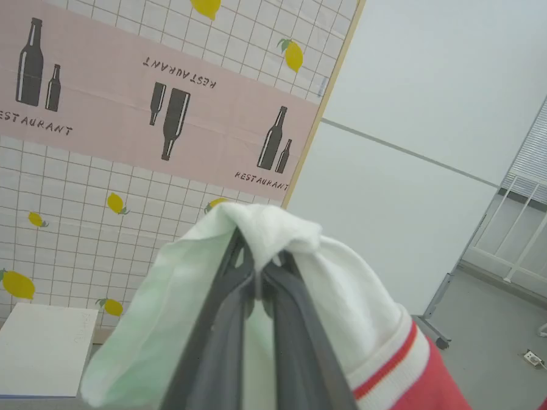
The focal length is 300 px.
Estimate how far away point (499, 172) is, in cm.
139.8
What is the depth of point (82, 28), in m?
0.625
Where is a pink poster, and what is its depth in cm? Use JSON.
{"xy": [8, 67], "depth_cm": 61.4}
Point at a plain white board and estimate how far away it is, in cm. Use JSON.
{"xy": [33, 362], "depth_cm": 68.6}
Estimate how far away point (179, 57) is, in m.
0.697
